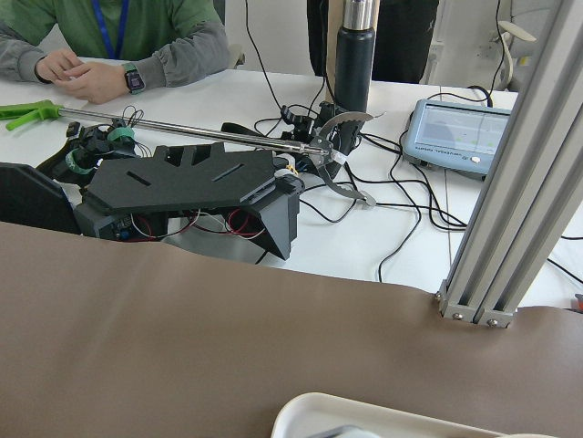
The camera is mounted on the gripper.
Of the pair the spot at pixel <388, 118> and the spot at pixel <331, 228>, the one farther out is the spot at pixel <388, 118>.
The spot at pixel <33, 97> appears at a camera distance of 39 in.
From the viewpoint of this photo, the spot at pixel <266, 353> is 16 in away.
Looking through the camera, the spot at pixel <236, 83> is about 41 in away.
The camera is separated from the spot at pixel <444, 392> by 15 in.
